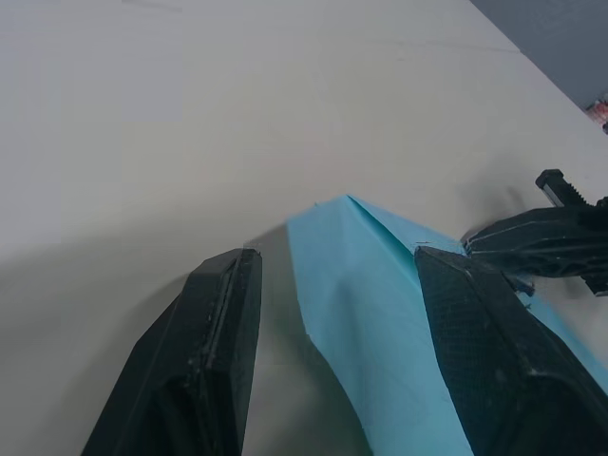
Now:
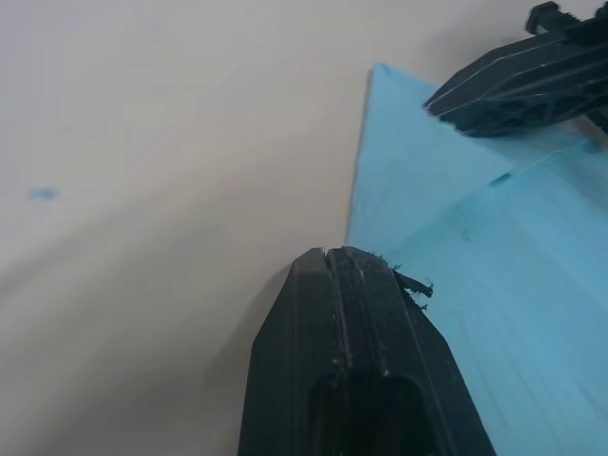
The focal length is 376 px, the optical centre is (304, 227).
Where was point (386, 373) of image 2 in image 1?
on the gripper
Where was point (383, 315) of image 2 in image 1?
on the gripper
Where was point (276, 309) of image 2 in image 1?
on the gripper
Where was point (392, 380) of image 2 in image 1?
on the gripper
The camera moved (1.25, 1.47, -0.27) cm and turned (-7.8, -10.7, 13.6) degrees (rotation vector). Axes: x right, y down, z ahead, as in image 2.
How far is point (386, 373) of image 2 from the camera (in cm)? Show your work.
Same point in image 1: it moves with the camera, so can't triangulate
Depth ≈ 5.6 cm
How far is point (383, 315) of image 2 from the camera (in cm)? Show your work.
Same point in image 1: it moves with the camera, so can't triangulate
Depth ≈ 6.4 cm
